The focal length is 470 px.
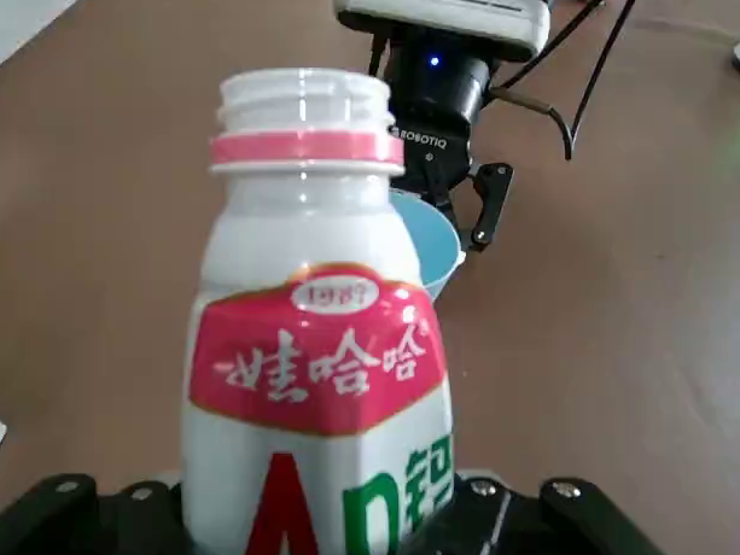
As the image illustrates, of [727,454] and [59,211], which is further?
[59,211]

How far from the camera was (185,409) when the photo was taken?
0.276 feet

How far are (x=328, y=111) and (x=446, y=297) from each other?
278 mm

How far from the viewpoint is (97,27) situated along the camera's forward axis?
535mm

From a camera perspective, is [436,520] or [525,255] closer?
[436,520]

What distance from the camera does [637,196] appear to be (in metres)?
0.476

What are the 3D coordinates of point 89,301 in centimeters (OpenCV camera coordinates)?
(-18.4, 1.5, 30.4)

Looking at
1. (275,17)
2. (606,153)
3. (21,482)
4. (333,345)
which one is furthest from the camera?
(275,17)

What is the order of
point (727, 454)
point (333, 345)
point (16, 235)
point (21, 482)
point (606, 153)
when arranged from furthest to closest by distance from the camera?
point (606, 153), point (16, 235), point (727, 454), point (21, 482), point (333, 345)

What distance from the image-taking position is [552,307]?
1.185ft

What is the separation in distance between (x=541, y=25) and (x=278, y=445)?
27.2 cm

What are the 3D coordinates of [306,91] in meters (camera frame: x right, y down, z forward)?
(-0.011, -0.033, 0.083)

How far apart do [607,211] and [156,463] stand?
0.431 m

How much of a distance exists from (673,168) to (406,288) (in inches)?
22.06

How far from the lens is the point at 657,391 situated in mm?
325

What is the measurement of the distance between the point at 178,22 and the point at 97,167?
28.7 cm

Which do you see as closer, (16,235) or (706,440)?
(706,440)

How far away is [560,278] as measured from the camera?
1.257 feet

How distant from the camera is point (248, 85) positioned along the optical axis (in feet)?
0.280

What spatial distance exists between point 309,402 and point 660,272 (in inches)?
16.67

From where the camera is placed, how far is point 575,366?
1.076 feet

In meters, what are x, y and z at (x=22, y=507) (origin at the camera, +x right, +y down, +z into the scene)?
(-0.067, 0.044, 0.088)

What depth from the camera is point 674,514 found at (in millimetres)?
270
